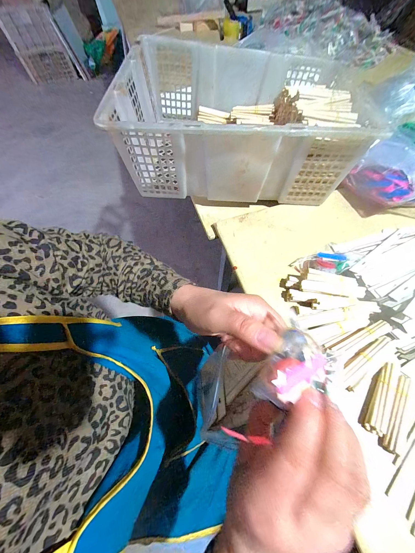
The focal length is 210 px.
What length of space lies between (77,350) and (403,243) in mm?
582

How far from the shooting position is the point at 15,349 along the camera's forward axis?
173mm

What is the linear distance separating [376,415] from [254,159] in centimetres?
43.8

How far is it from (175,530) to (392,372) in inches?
17.25

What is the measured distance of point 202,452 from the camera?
392mm

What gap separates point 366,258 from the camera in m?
0.39

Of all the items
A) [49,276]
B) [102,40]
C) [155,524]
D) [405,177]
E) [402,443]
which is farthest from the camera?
[102,40]

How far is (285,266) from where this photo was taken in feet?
1.35

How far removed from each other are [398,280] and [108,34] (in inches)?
109.36

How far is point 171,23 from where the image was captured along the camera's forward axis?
1045 mm

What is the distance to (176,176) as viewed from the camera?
42.2 cm

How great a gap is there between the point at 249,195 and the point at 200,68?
1.158 feet

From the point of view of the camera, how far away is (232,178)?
0.42 meters

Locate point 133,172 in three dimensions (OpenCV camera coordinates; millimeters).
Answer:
(-151, -212, 420)

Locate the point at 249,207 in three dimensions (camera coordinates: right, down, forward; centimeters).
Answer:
(10.1, -16.8, 49.9)

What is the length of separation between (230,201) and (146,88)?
1.143 feet

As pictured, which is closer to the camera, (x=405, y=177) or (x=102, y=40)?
(x=405, y=177)

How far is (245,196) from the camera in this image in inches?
18.03

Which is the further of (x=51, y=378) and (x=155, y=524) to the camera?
(x=155, y=524)

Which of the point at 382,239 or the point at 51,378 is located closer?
the point at 51,378

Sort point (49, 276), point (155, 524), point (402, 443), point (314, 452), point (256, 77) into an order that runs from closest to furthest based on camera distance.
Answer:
point (314, 452) < point (49, 276) < point (402, 443) < point (155, 524) < point (256, 77)

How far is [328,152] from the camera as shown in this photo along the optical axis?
0.36m

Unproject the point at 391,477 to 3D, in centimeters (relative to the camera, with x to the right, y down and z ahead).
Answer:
(23.7, 25.9, 26.4)
